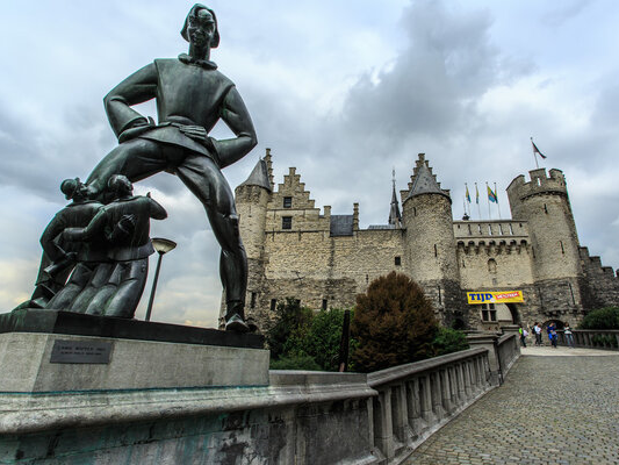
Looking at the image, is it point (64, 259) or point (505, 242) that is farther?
point (505, 242)

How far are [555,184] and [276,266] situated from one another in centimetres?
2491

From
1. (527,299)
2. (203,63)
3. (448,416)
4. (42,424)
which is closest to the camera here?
(42,424)

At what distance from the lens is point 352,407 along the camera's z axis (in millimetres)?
2746

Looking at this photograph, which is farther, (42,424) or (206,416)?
(206,416)

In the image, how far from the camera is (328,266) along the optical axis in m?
29.0

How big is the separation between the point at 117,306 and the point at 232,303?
32.3 inches

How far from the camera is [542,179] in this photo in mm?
29628

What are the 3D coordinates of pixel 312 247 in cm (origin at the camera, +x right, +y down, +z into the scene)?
(33, 125, 2963)

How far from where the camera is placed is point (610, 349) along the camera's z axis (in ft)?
49.9

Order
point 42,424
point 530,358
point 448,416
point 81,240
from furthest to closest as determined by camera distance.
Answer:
1. point 530,358
2. point 448,416
3. point 81,240
4. point 42,424

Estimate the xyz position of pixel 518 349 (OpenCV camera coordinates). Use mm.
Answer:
(8936, 4986, 14521)

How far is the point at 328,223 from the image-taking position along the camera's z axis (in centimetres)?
3026

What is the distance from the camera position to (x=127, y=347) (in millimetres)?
1615

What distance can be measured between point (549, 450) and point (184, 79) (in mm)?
4972

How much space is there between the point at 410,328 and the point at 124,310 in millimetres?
14901

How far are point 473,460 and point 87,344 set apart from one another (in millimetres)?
3607

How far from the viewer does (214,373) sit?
1.93 meters

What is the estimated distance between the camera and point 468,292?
27982mm

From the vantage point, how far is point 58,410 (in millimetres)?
1293

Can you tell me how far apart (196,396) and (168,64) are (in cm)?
235

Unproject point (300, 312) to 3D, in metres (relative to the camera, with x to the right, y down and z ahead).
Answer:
(-0.60, 5.38, 23.40)
